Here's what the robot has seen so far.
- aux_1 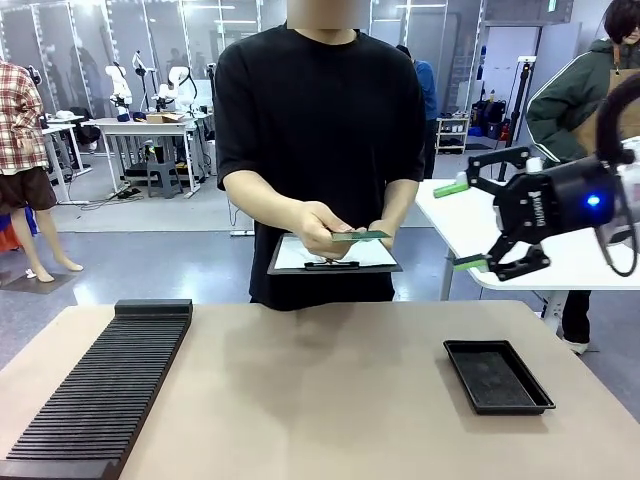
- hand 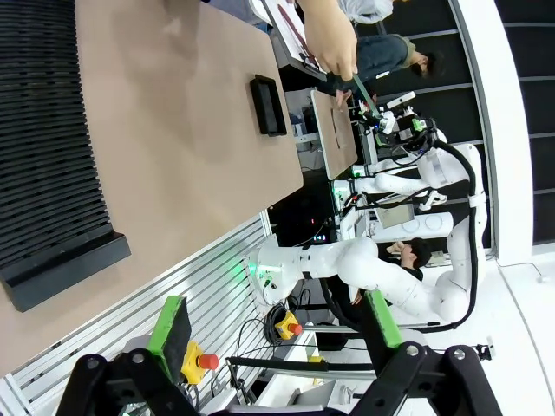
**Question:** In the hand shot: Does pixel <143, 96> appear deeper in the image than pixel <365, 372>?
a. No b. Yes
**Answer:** a. No

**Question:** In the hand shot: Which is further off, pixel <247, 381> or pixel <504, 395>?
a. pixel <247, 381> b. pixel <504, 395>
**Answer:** b. pixel <504, 395>

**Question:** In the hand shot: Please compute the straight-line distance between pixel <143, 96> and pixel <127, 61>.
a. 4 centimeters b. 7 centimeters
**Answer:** b. 7 centimeters

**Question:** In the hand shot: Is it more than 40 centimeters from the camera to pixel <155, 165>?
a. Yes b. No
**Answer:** a. Yes

